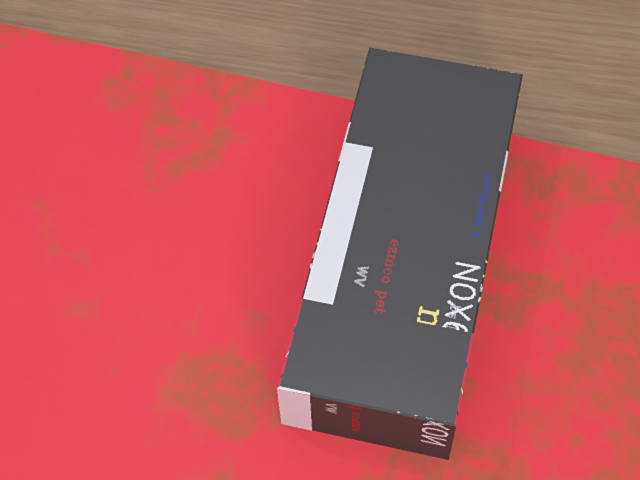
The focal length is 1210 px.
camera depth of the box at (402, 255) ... 478 mm
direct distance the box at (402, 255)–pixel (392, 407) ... 64 mm
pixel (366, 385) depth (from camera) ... 451 mm
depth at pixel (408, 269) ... 475 mm
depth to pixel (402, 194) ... 492 mm
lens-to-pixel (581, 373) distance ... 493 mm
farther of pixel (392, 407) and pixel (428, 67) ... pixel (428, 67)
